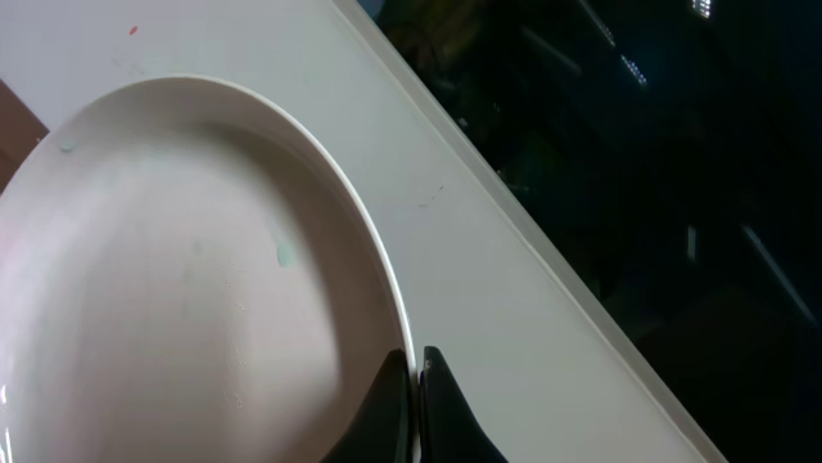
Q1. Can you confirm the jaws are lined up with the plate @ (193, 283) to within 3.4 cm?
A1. No.

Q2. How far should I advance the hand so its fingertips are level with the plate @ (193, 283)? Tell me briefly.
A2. The plate @ (193, 283) lies ahead of the gripper tips, along the gripper axis, by 1.7 in.

